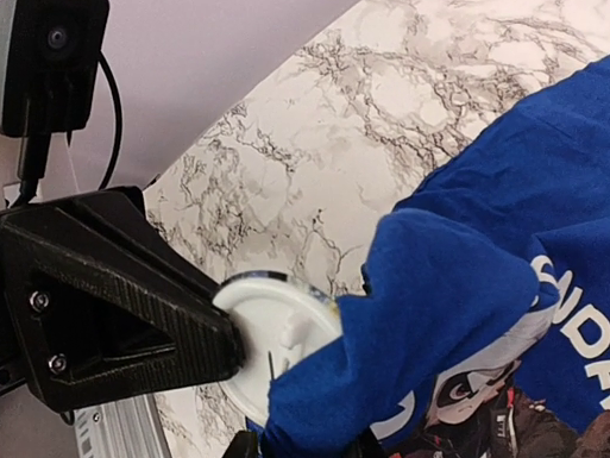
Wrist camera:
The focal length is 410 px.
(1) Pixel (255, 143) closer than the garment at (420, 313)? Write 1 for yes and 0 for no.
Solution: 0
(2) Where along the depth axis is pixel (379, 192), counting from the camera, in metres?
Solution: Pixel (379, 192) sits about 0.324 metres away.
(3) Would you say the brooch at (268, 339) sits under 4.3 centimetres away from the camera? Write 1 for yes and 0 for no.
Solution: 0
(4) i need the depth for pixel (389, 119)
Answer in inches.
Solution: 14.1 inches or so.
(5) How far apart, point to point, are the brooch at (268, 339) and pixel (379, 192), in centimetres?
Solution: Around 25.2 centimetres, point to point.
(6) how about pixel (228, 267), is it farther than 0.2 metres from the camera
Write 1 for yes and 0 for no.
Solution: 1
